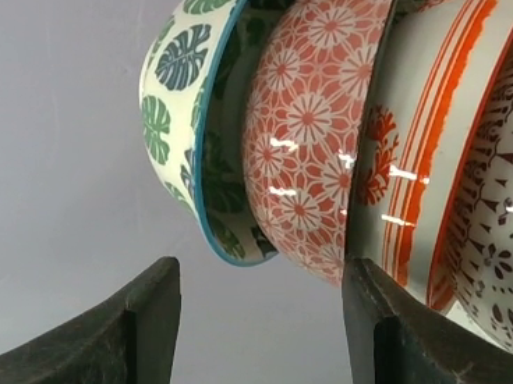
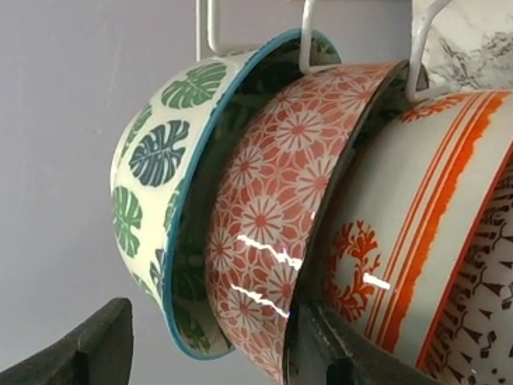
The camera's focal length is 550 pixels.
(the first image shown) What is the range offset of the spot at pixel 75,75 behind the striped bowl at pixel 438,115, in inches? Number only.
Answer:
12.0
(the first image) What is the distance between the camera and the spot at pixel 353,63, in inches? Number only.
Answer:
5.5
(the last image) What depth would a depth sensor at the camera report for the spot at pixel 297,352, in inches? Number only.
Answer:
5.8
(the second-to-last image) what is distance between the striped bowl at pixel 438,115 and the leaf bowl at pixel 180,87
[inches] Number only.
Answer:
3.0
